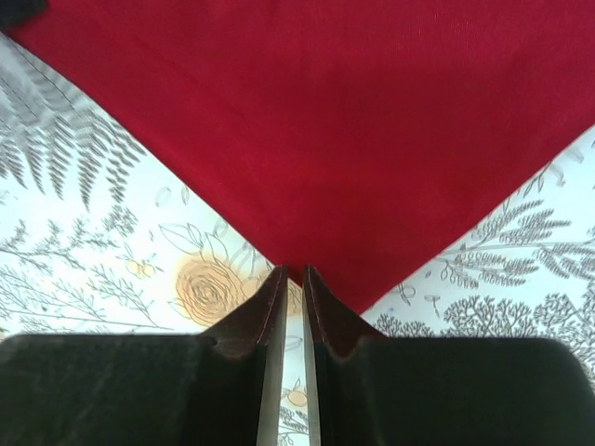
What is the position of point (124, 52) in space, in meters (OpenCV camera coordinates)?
(-0.078, -0.078, 0.162)

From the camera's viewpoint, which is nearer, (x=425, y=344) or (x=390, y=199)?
(x=425, y=344)

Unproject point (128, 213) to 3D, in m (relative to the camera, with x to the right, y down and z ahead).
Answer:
(-0.091, -0.007, 0.196)

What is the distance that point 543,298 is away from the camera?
155 millimetres

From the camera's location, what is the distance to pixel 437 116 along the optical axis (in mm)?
138

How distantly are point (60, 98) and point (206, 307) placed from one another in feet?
0.434

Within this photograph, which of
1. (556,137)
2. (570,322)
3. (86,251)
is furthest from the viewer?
(86,251)

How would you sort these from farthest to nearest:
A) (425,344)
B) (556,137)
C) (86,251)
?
(86,251) → (556,137) → (425,344)

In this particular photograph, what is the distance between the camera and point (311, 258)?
169 mm

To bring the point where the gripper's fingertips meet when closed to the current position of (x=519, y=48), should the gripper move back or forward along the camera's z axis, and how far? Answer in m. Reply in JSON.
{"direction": "back", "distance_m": 0.023}

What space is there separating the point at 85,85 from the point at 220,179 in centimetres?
7.9

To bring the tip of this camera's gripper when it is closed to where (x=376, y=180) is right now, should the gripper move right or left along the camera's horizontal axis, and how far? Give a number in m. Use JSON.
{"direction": "right", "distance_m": 0.034}

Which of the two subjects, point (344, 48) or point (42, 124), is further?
point (42, 124)

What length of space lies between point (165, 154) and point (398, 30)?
113mm

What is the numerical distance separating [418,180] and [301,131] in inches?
2.06

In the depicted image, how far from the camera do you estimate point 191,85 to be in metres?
0.160

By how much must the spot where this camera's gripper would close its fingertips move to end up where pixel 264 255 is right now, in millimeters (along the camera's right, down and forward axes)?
(-15, -5, 26)

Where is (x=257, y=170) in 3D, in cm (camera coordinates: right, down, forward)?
(-1.8, -2.5, 16.3)

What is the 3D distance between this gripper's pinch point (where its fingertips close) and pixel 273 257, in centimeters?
2.7

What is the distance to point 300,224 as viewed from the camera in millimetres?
166

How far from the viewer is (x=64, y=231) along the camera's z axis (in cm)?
21.2

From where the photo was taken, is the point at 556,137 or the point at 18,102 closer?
the point at 556,137

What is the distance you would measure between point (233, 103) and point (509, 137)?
0.111 m

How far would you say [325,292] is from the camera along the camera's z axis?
111 millimetres

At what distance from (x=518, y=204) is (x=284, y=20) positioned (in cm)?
11.9

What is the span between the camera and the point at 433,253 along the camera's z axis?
157 millimetres

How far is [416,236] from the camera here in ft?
0.508
